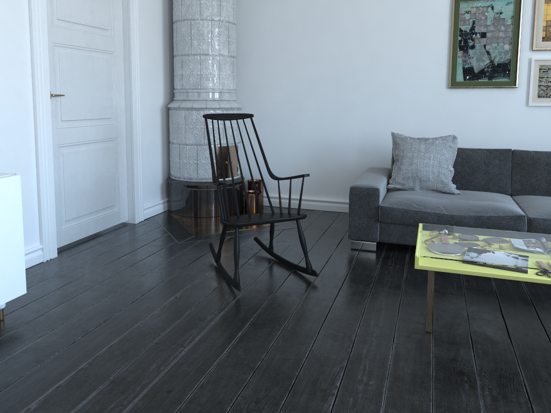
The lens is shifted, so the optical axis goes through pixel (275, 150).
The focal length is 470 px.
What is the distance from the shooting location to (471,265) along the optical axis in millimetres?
2193

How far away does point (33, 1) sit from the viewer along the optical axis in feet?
9.96

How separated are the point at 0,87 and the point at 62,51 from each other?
2.14 feet

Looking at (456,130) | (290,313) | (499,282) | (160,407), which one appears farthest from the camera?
(456,130)

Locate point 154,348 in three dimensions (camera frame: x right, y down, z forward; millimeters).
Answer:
(-543, 888, 2121)

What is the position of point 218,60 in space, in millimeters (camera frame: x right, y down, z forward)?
(-526, -830, 4387)

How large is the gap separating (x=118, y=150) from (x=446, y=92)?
9.65 feet

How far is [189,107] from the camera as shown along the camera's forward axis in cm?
433

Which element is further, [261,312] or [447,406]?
[261,312]

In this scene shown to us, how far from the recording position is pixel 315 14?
4.58 metres

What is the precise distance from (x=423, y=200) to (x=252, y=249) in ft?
4.27

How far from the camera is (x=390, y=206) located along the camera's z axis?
338 cm

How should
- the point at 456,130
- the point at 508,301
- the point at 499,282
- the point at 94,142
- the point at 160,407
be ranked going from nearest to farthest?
the point at 160,407 → the point at 508,301 → the point at 499,282 → the point at 94,142 → the point at 456,130

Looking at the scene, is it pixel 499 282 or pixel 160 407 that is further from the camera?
pixel 499 282

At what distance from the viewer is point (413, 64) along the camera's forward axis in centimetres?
434

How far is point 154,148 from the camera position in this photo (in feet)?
14.7

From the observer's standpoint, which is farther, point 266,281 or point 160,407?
point 266,281

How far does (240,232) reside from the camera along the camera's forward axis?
3.96 meters

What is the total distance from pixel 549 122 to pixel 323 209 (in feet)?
7.06

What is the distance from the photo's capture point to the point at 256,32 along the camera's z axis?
15.7 feet

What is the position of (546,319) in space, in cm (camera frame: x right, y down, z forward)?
(139, 87, 243)

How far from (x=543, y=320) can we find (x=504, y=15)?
2.68 meters

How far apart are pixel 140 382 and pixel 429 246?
959 centimetres
